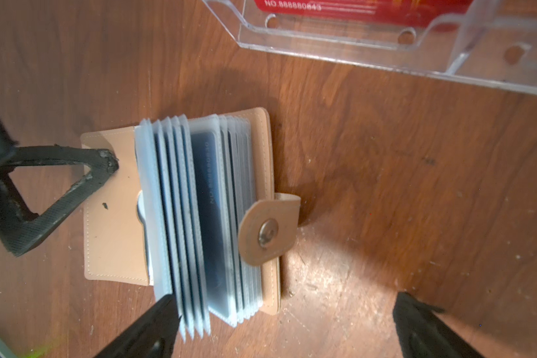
Along the approach direction, how far must the gripper still advance to reach the beige card holder at pixel <114, 252>? [inches]
2.7
Must the jaws be moved left so they line up with the red VIP card at pixel <410, 7>? (yes/no)
No
How much farther forward along the gripper's axis is the red VIP card at pixel <410, 7> than the fingertips? [inches]
1.4
Do we move right or left to line up with the beige card holder at pixel <114, 252>?
left
